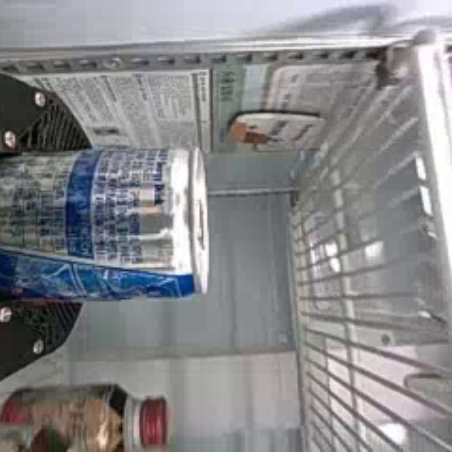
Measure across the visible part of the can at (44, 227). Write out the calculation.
Real size ~ 4.9 cm
Opposite edges: (44, 153), (44, 298)
Apparent size = 298 - 153 = 145 px
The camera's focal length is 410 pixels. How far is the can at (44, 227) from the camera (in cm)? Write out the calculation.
Distance from the camera = focal length * real size / apparent size = 410 * 4.9 / 145 = 13.9 cm
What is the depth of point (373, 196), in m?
0.26
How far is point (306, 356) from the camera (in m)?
0.46
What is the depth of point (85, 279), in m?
0.13
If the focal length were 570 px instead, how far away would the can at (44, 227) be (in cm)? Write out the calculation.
Distance from the camera = focal length * real size / apparent size = 570 * 4.9 / 145 = 19.3 cm
